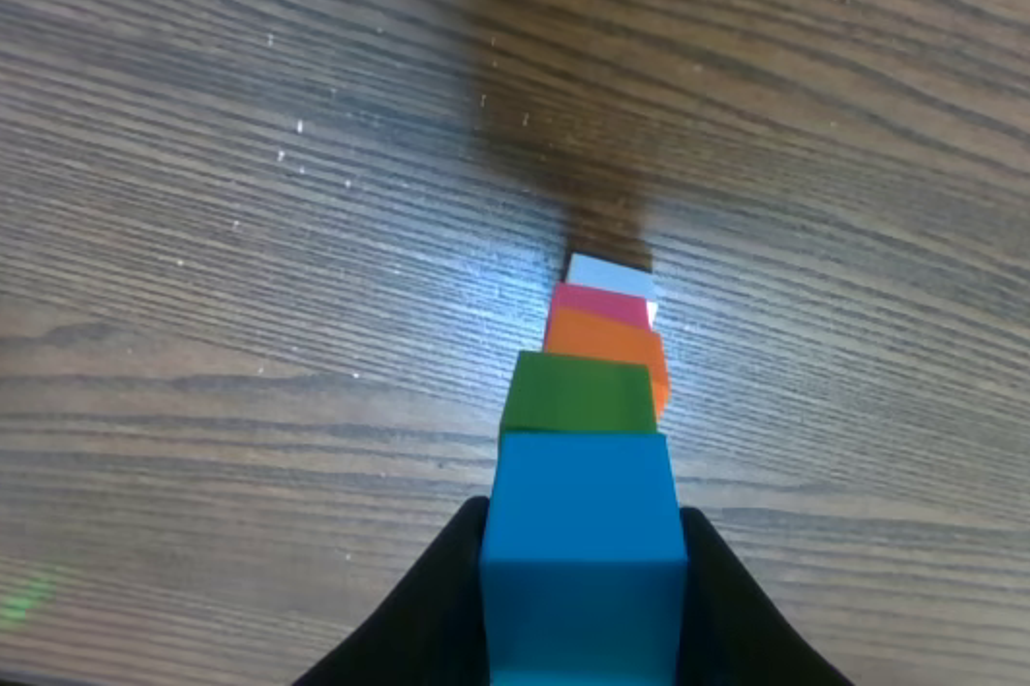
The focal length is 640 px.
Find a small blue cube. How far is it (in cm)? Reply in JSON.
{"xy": [585, 547], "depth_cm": 7.9}
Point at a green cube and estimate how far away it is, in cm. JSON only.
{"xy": [575, 394], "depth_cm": 10.7}
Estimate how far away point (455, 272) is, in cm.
19.7
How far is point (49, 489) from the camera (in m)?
0.239
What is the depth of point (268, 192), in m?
0.189
